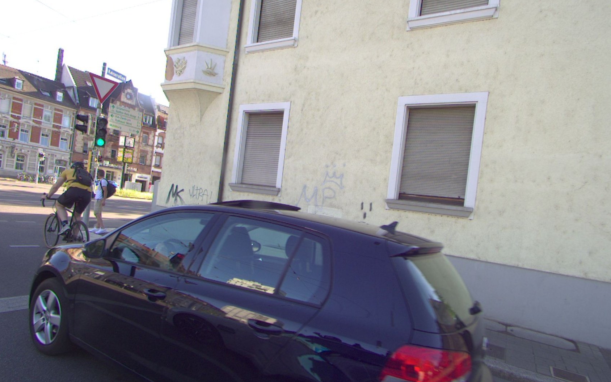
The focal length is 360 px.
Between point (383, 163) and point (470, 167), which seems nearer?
point (470, 167)

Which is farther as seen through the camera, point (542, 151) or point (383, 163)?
point (383, 163)

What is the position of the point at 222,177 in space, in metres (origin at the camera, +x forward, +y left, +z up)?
(8.93, 2.09, 0.32)

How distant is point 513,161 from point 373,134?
2.46 metres

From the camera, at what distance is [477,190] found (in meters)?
6.11

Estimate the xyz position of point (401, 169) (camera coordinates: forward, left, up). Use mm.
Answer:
(6905, -1848, 388)

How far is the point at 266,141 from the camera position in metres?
8.66

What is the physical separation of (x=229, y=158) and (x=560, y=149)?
6781mm

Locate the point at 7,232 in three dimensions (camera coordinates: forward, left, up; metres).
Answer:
(8.44, 7.13, -0.95)

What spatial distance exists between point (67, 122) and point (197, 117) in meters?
56.0

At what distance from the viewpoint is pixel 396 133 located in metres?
6.88

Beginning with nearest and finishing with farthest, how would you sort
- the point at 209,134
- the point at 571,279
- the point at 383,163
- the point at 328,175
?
the point at 571,279 < the point at 383,163 < the point at 328,175 < the point at 209,134

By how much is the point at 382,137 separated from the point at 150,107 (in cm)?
7027

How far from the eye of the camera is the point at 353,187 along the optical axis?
725cm

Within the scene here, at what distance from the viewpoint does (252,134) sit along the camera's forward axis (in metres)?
8.90

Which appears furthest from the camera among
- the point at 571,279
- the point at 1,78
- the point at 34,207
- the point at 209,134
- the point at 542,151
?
the point at 1,78

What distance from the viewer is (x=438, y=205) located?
20.5 ft

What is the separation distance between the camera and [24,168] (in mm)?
49541

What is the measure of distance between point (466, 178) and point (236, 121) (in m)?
5.49

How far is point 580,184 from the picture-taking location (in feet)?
17.7

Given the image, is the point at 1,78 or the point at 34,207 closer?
the point at 34,207

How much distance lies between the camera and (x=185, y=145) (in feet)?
32.6

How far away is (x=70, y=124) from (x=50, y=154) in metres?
5.28
